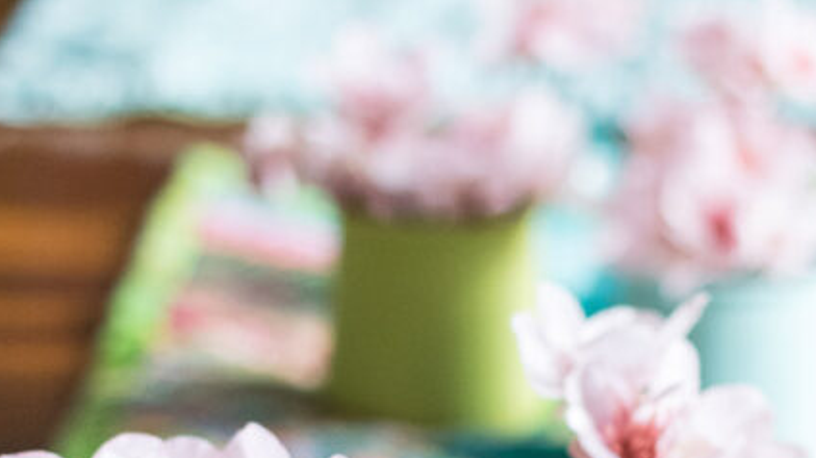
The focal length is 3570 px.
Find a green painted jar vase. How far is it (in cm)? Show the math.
Location: (433, 322)
Edge pixels: (422, 218), (445, 426)
Span in the image = √((445 − 422)² + (426 − 218)²) = 209 px
True span ≈ 6.7 cm
Depth = focal length × true span ÷ span in the image = 3570 × 6.7 ÷ 209 = 114.4 cm
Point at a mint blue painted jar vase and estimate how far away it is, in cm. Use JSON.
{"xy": [795, 360], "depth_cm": 107.0}
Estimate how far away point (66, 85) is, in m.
1.496
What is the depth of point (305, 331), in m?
1.262
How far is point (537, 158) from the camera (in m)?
1.098
